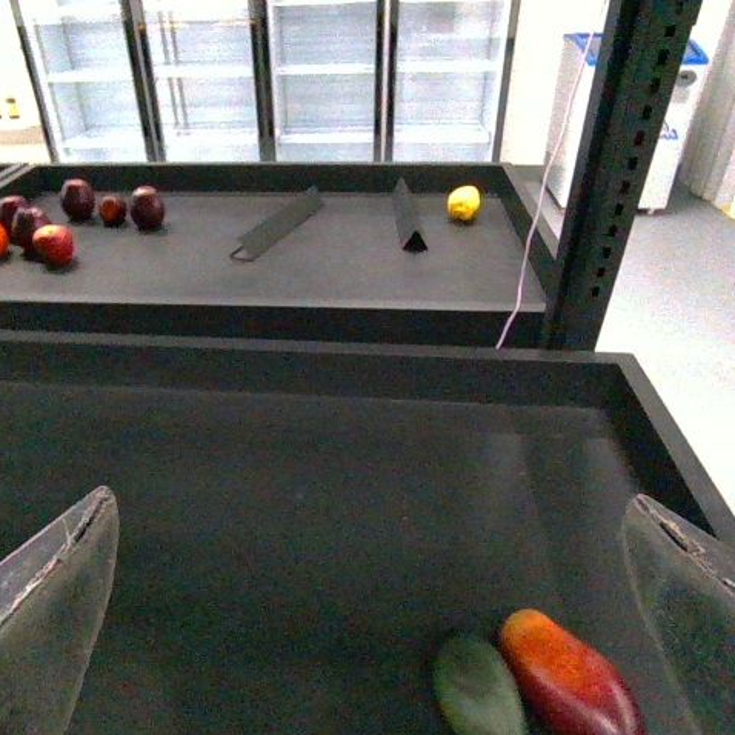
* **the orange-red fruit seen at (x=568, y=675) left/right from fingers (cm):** right 17.7
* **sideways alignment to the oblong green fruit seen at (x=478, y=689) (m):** right 0.109
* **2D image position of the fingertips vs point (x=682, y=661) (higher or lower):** higher
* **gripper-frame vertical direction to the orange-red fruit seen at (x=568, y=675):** down
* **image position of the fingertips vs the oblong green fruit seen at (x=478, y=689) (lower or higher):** higher
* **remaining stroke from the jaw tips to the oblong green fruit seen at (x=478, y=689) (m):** 0.196
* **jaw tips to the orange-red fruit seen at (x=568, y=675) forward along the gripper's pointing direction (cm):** 20.4
